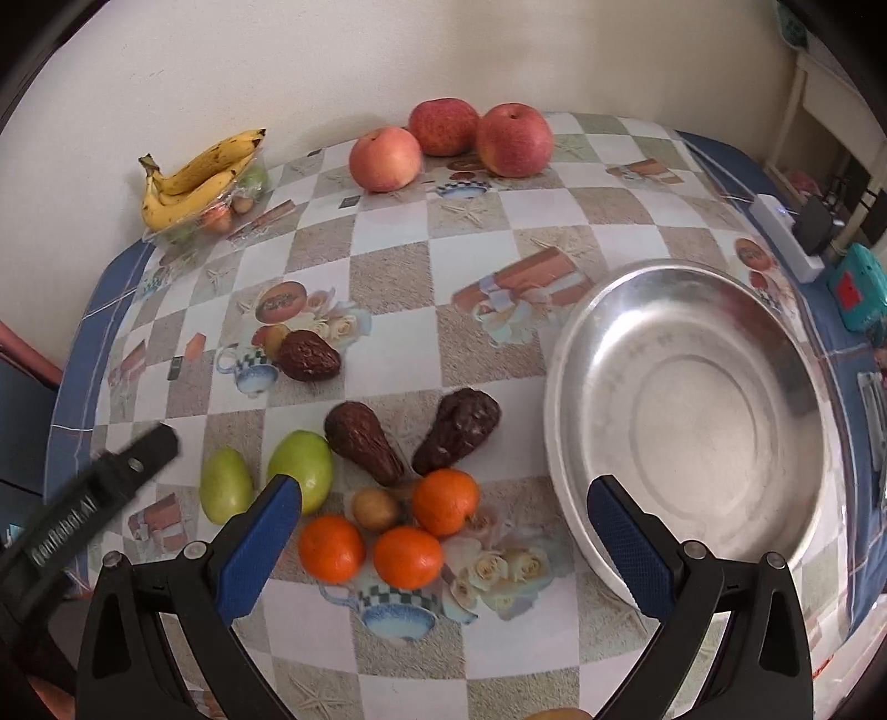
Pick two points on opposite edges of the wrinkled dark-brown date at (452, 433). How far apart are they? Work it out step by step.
Actual size ≈ 2.5 cm
Endpoints: (433, 424), (478, 446)
Size in pixels = √((478 - 433)² + (446 - 424)²) = 50 px
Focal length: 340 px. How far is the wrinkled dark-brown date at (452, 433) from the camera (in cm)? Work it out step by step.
Depth = focal length · actual size / size in pixels = 340 · 2.5 / 50 = 17.0 cm
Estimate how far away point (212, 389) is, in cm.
23.7
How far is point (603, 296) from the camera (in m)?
0.182
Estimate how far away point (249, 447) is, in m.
0.212
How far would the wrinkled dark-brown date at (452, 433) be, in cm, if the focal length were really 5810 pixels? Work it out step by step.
Depth = focal length · actual size / size in pixels = 5810 · 2.5 / 50 = 290.5 cm
